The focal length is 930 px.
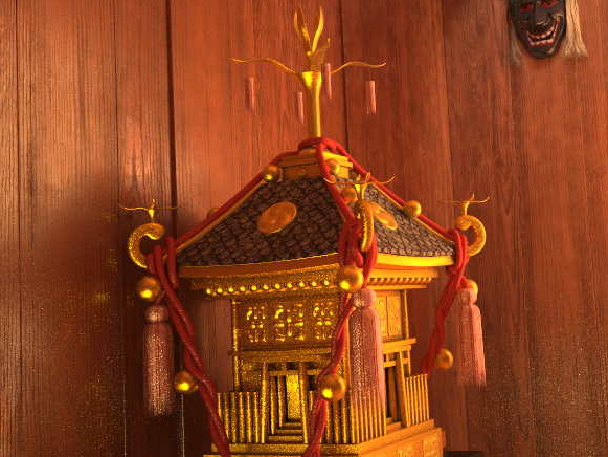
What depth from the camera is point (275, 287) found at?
6.37 ft

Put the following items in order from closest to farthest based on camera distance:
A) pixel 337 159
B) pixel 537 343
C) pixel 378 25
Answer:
1. pixel 337 159
2. pixel 378 25
3. pixel 537 343

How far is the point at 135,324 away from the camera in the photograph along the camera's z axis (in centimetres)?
206

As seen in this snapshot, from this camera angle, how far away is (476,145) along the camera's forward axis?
3527 millimetres

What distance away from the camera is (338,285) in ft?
5.70

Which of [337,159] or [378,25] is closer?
[337,159]

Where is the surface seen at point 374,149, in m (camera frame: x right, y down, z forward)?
(0.23, -0.26, 3.04)

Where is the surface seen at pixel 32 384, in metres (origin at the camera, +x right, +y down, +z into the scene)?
(-0.50, 0.29, 1.83)

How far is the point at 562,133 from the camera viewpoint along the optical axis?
3340 mm

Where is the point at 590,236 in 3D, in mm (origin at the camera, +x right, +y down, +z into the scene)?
(1039, 30, 3265)

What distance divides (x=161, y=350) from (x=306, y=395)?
1.05 feet

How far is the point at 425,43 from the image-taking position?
11.4 feet

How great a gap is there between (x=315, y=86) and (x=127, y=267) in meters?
0.57

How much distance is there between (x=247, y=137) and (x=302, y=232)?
0.62 metres

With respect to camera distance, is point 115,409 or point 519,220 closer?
point 115,409

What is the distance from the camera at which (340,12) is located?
2.93m

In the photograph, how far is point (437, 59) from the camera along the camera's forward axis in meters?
3.55

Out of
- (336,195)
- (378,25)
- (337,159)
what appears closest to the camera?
(336,195)

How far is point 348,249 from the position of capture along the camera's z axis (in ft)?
5.80

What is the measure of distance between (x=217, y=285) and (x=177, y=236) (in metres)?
0.22

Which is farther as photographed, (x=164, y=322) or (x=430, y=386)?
(x=430, y=386)

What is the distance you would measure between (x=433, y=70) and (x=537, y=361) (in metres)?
1.17

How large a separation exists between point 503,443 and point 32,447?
206 cm
